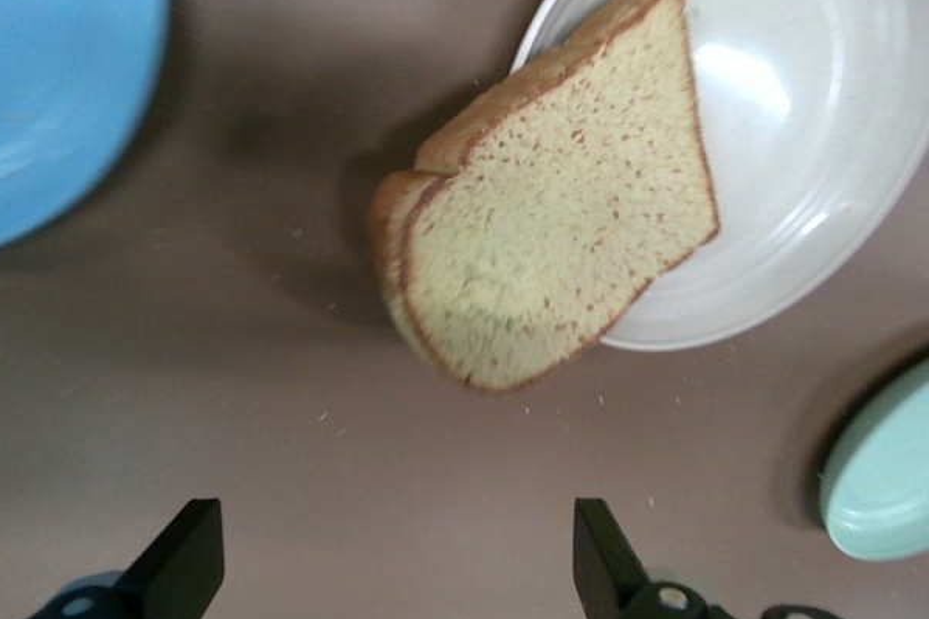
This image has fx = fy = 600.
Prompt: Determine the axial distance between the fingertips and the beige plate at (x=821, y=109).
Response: 10.2 cm.

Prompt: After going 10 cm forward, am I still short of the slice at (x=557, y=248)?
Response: No.

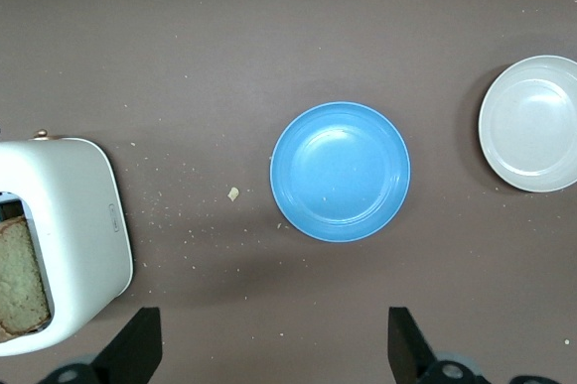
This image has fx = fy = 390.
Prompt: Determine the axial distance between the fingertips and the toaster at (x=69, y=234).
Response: 23.7 cm.

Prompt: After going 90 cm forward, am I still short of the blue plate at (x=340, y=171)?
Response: No.

